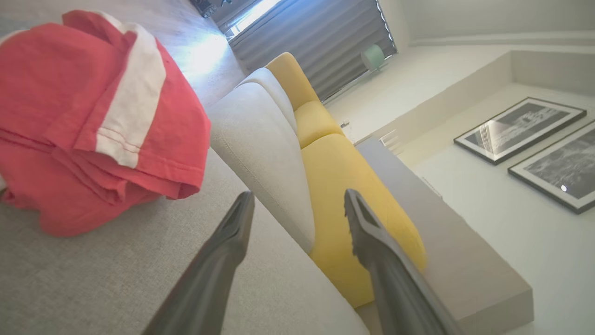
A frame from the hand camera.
The range from the camera to the spot at <393, 204> is 0.9 m.
The real-world distance between the spot at <393, 204> and the spot at <439, 277> is approximately 0.3 m.
Looking through the camera, the spot at <439, 277> is about 0.9 m away.
The spot at <399, 105> and the spot at <320, 15> differ in depth, and the closer of them is the spot at <399, 105>.
